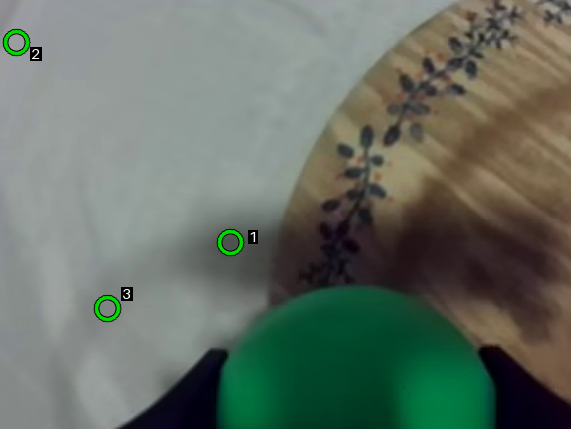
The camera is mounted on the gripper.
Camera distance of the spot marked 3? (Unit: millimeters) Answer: Around 277 mm
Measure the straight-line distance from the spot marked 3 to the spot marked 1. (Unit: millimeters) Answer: Around 90 mm
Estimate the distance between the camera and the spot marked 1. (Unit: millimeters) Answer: Around 247 mm
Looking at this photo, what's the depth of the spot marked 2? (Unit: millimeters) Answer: Around 294 mm
